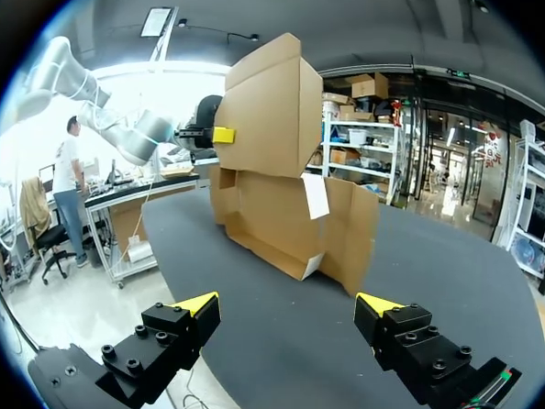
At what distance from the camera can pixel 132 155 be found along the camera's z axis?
40.3 cm

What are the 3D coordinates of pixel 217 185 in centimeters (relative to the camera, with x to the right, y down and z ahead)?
(-11.1, -3.9, 38.1)

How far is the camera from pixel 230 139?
0.29 metres

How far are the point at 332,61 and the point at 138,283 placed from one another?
4.05 m

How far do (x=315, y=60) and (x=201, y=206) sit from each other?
3.48 metres

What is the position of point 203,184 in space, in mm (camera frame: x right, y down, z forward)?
(-785, -233, 2091)

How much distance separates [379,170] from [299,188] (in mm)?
2758

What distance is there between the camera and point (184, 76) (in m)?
2.54

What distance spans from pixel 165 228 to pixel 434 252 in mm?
619

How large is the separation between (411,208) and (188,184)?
11.633ft

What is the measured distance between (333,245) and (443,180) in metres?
5.88

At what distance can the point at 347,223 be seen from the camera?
0.704 ft

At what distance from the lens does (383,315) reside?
0.218ft

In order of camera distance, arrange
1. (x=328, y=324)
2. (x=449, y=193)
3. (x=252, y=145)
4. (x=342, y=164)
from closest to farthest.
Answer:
(x=328, y=324) < (x=252, y=145) < (x=342, y=164) < (x=449, y=193)

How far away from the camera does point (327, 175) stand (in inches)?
123.35

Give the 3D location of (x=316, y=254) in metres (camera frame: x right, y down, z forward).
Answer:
(0.064, 0.072, 0.266)

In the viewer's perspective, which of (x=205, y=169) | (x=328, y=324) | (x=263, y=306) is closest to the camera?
(x=328, y=324)

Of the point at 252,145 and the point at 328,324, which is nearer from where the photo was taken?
the point at 328,324

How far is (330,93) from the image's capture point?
257.5 centimetres

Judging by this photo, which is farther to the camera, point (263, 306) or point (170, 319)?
point (263, 306)

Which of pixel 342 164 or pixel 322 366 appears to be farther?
pixel 342 164

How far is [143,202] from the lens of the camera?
51.03 inches

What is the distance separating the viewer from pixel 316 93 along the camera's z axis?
0.20m
